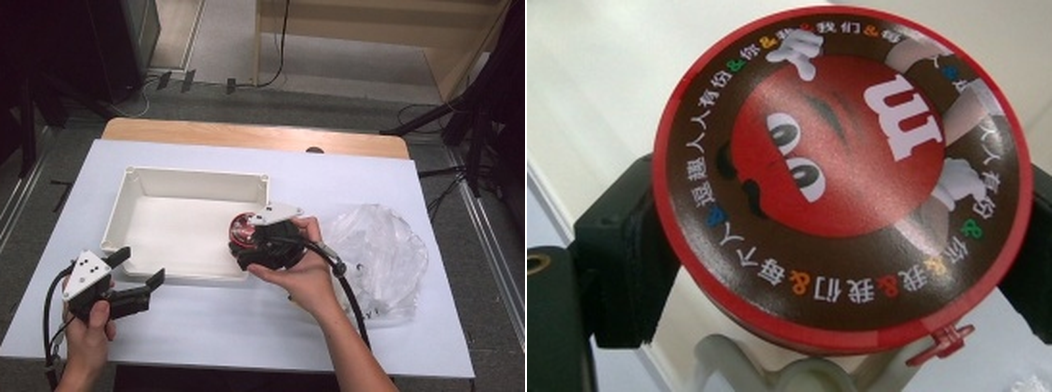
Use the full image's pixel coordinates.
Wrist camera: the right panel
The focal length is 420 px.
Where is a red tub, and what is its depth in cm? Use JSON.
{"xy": [839, 179], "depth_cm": 6.9}
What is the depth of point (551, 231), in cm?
18.5
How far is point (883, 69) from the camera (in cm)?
7.6
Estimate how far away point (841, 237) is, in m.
0.065
